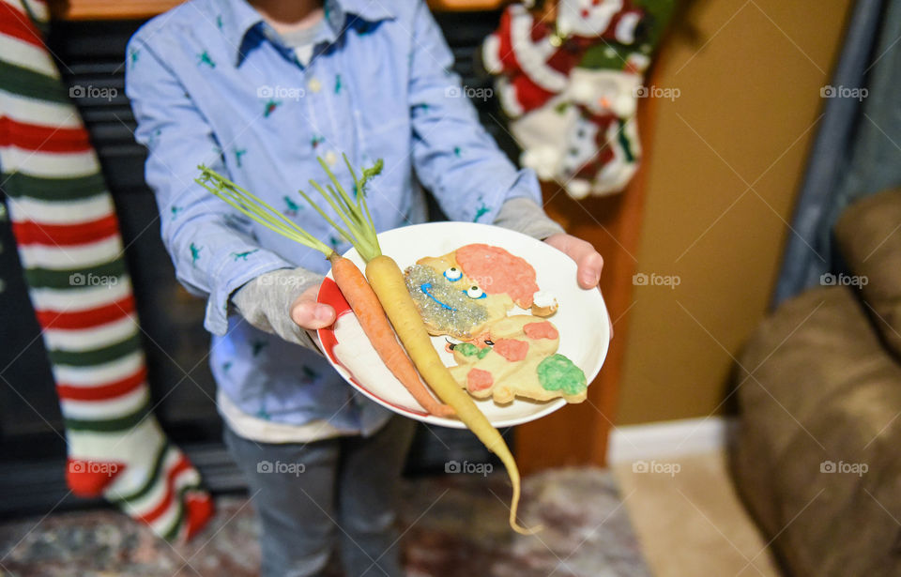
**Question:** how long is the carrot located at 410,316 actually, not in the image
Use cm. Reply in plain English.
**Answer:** Measured along its longest side, the carrot located at 410,316 is about 30.5cm.

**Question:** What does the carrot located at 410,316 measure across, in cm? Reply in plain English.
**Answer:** To grasp the carrot located at 410,316, the gripper must open about 2.0cm.

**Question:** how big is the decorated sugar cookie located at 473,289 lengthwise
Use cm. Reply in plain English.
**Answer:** The actual length of the decorated sugar cookie located at 473,289 is close to 10.4cm.

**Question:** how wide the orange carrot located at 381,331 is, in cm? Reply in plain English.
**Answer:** A gripper closing on the orange carrot located at 381,331 needs an opening of about 1.8cm.

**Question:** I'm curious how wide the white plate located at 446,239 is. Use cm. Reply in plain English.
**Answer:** The width of the white plate located at 446,239 is 20.5cm.

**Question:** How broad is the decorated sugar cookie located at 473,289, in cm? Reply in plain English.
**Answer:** From the image, the width of the decorated sugar cookie located at 473,289 is estimated at 6.8cm.

